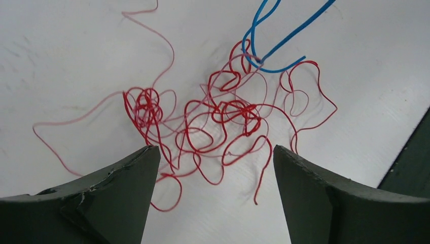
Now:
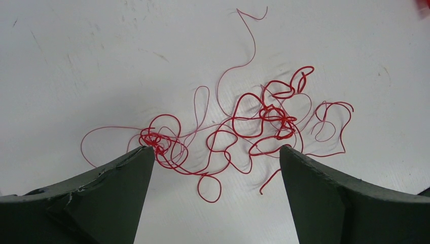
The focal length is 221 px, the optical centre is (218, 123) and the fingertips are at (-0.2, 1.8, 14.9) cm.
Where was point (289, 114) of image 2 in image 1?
[248, 101]
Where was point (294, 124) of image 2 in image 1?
[258, 111]
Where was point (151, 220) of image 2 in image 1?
out of view
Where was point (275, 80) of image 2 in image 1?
[215, 72]
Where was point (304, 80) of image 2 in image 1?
[246, 56]
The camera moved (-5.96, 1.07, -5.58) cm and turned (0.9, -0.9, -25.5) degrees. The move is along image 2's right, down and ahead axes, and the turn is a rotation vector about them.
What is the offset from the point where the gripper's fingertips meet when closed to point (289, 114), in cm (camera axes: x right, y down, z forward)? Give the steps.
Same point in image 1: (248, 101)
Lens distortion: small
Corrected for the turn = (248, 101) rotated by (-0.9, 0.9, 25.5) degrees = (257, 120)
Shift in x = 257 - 289 = -32 px
Pixels from centre = 257 - 218 = 39 px
Depth = (focal length * move right - pixels from centre * move ahead) / shift = (221 * (-5.96) - 39 * (-5.58)) / (-32) = (-1317.16 - (-217.62)) / (-32) = -1099.54 / (-32) = 34.4 cm
Right of the camera = (x - centre x) * depth / focal length = (289 - 218) * 34.4 / 221 = 11.1 cm
Down from the camera = (y - centre y) * depth / focal length = (114 - 123) * 34.4 / 221 = -1.4 cm
Offset = (right, down, depth) - fingertips = (11.1, -1.4, 34.4) - (-0.2, 1.8, 14.9) = (11.3, -3.2, 19.5) cm
Between the fingers? no
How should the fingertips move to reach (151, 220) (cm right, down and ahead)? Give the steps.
Same point in image 1: out of view, so can't triangulate
Depth by eye: about 31.6 cm
Right of the camera = (x - centre x) * depth / focal length = (151 - 218) * 31.6 / 221 = -9.6 cm
Down from the camera = (y - centre y) * depth / focal length = (220 - 123) * 31.6 / 221 = 13.9 cm
Offset = (right, down, depth) - fingertips = (-9.6, 13.9, 31.6) - (-0.2, 1.8, 14.9) = (-9.4, 12.1, 16.7) cm
Between the fingers? no
